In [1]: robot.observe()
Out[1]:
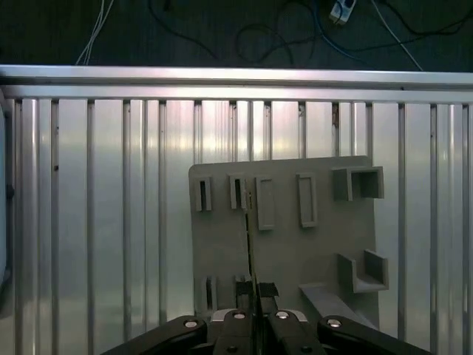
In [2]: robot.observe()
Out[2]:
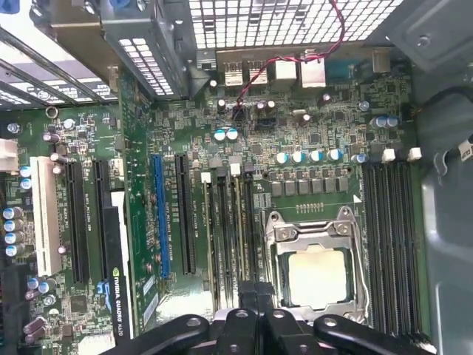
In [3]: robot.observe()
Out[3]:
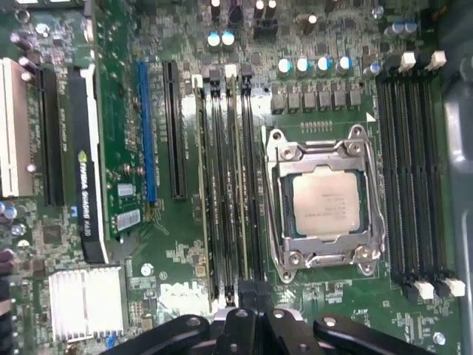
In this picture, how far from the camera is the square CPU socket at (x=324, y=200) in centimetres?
approximately 19.2 cm

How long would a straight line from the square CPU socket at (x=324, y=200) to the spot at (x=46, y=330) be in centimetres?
approximately 20.3 cm

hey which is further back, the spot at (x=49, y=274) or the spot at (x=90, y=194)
the spot at (x=49, y=274)

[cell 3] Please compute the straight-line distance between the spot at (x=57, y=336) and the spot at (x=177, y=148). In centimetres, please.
approximately 14.2 cm

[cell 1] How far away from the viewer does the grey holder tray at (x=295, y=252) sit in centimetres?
approximately 32.7 cm

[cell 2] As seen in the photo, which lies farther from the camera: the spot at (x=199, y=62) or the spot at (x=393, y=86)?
the spot at (x=393, y=86)

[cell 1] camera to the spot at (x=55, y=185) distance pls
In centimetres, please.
approximately 32.7 cm

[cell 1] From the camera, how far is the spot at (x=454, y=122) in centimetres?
approximately 34.4 cm

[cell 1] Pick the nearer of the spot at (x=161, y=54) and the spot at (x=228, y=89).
the spot at (x=228, y=89)

